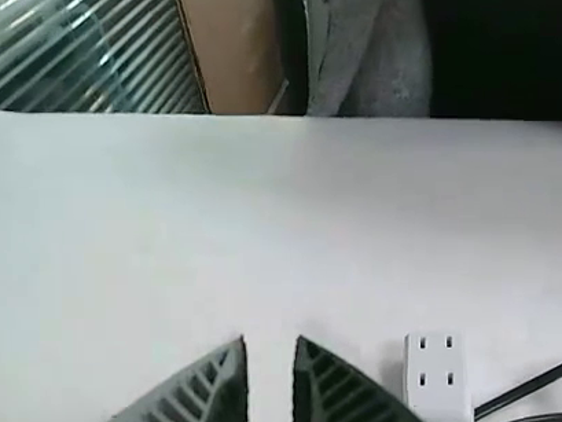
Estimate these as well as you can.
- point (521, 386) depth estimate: 28.5 centimeters
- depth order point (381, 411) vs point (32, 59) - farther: point (32, 59)
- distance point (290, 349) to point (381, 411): 22.3 centimeters
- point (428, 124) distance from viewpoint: 48.3 centimeters
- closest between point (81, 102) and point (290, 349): point (290, 349)
